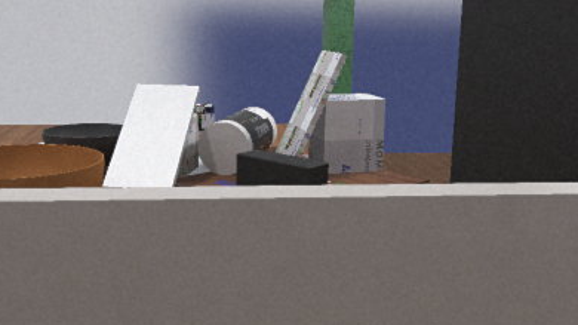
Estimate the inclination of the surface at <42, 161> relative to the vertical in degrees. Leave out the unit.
13

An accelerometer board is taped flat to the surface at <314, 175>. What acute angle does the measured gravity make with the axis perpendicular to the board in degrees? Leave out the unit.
89

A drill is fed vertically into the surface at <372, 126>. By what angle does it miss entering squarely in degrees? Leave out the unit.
90

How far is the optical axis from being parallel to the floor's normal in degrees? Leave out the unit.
78

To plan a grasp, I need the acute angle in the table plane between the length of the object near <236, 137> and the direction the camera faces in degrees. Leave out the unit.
12

